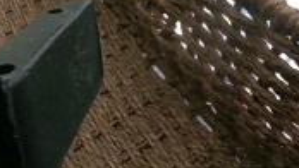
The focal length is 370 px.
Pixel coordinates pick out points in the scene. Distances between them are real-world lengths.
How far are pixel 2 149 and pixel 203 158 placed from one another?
16.0 centimetres

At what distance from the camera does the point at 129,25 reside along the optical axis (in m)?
0.293

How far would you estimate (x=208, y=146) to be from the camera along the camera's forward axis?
0.742ft

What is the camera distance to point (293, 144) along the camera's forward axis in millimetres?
155

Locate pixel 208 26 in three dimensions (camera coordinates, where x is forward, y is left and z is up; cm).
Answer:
(18.3, -3.0, 2.9)

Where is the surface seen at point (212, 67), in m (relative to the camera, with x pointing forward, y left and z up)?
(0.194, -0.033, 0.008)

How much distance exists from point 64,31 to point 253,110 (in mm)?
114

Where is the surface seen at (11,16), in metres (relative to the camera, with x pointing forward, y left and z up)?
(0.324, 0.108, 0.055)

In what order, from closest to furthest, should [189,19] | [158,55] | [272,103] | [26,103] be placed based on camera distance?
1. [26,103]
2. [272,103]
3. [189,19]
4. [158,55]

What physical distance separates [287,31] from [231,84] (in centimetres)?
5.9

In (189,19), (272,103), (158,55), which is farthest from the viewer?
(158,55)

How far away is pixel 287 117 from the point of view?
0.152 m

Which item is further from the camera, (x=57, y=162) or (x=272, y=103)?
(x=272, y=103)

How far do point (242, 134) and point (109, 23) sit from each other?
0.502 ft

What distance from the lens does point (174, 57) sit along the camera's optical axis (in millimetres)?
232

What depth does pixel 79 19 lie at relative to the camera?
0.303 feet

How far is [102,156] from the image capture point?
0.765 feet

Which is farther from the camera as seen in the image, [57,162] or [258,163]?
[258,163]

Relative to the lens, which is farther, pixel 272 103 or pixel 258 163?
pixel 258 163

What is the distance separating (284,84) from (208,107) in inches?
3.57

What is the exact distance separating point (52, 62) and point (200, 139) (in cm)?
16.1

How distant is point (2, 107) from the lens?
73 millimetres

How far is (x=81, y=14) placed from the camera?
3.65 inches
